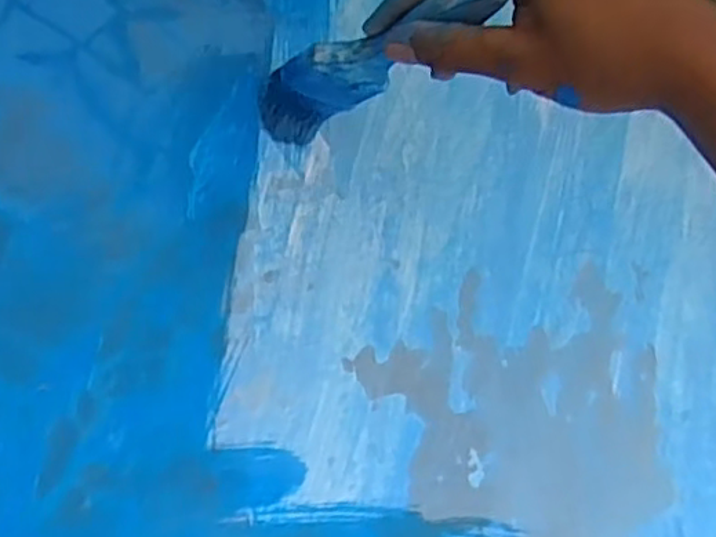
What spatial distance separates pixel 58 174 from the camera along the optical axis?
0.371 m

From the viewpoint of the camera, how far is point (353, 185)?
473 mm

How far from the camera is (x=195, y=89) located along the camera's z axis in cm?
41.2

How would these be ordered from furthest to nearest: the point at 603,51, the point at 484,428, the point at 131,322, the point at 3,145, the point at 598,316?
1. the point at 598,316
2. the point at 484,428
3. the point at 131,322
4. the point at 3,145
5. the point at 603,51

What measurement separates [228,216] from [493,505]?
0.894 feet

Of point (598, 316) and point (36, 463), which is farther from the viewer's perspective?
point (598, 316)

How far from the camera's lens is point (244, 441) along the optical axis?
0.435 m

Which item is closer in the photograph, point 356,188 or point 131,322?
point 131,322

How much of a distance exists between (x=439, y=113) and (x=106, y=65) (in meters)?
0.213

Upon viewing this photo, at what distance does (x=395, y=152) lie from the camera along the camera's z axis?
19.30 inches

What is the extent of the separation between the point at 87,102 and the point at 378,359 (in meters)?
0.223

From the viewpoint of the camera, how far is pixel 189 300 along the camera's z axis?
41.3 centimetres

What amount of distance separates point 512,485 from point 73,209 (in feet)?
1.136

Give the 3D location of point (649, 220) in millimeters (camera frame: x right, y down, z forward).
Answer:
(225, -38, 632)

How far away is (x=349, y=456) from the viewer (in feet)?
1.563

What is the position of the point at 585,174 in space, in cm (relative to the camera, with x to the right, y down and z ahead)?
(16.5, -6.8, 59.0)

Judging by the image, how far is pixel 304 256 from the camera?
0.453 meters

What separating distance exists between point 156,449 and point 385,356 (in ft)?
0.491

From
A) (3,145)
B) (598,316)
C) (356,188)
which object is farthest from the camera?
(598,316)

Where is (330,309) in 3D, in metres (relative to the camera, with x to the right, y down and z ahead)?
(-0.016, 0.024, 0.465)

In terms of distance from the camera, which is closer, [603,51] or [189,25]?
[603,51]

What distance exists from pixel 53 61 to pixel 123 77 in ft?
0.112

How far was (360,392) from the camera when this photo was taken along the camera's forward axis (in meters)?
0.479
